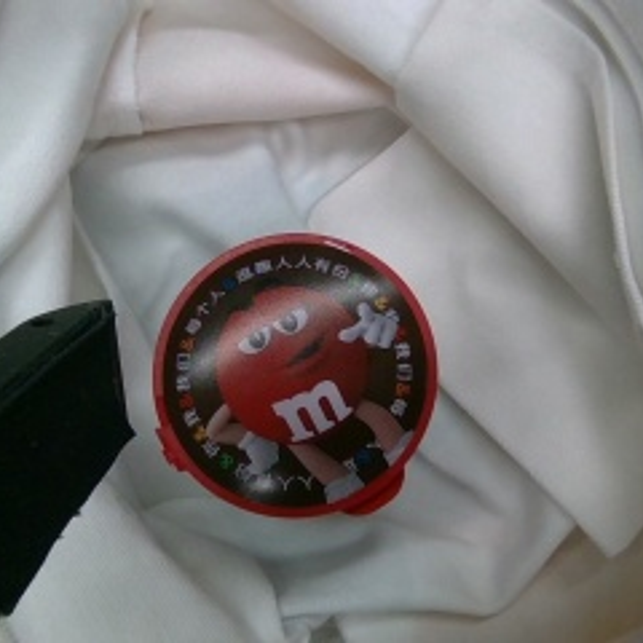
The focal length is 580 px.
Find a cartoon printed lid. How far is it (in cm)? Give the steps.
Pixel: (298, 363)
Endpoints: (294, 234), (294, 515)
Size in pixels = 515 − 234 = 281 px
Real size ≈ 6.3 cm
Distance from the camera = focal length × real size ÷ size in pixels = 580 × 6.3 ÷ 281 = 13.0 cm
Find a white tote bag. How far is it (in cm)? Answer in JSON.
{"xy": [49, 146], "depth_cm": 16.9}
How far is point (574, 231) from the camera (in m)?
0.18
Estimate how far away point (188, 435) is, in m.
0.13
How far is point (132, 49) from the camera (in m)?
0.20
